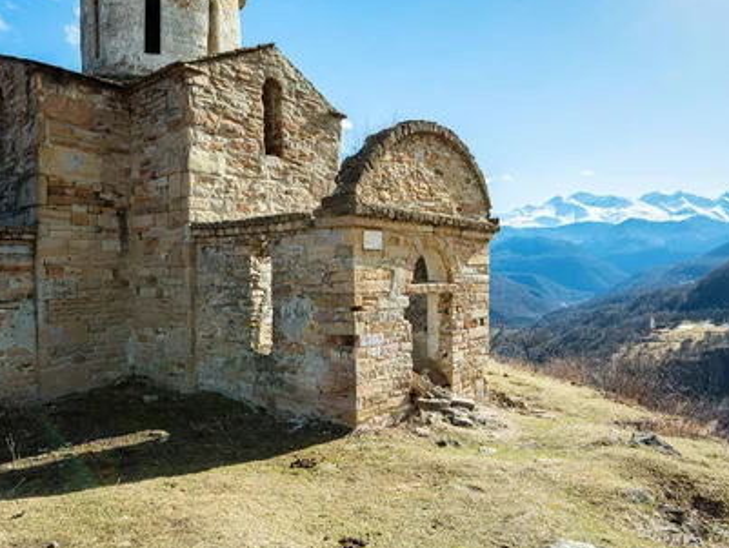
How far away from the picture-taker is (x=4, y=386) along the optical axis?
8.77 meters

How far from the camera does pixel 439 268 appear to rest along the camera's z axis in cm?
949

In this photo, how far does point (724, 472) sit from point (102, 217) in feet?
34.9

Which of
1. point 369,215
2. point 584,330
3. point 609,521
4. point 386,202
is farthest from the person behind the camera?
point 584,330

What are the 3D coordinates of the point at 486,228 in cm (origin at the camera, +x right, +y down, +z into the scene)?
(231, -87, 1029)

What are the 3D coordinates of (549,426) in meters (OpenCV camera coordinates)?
(3.11, 2.56, 9.15)

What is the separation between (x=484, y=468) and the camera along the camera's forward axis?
653cm

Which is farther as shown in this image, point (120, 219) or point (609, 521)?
point (120, 219)

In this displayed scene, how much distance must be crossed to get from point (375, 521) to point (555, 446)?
4024 millimetres

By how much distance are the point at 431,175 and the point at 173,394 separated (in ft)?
20.2

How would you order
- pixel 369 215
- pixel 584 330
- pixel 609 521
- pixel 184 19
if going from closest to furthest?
pixel 609 521 < pixel 369 215 < pixel 184 19 < pixel 584 330

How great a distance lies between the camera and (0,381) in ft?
28.7

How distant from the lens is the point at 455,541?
15.3 ft

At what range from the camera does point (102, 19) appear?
11.8 meters

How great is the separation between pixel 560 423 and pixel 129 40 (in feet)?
38.5

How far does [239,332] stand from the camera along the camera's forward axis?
882cm

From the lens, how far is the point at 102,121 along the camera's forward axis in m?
10.0

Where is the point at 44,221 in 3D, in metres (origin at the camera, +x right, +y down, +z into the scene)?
(-5.51, -0.91, 9.18)

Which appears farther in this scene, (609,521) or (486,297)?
(486,297)

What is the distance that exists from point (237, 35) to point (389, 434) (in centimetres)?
1043

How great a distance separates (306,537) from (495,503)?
2.04 meters

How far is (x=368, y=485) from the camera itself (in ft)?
19.4
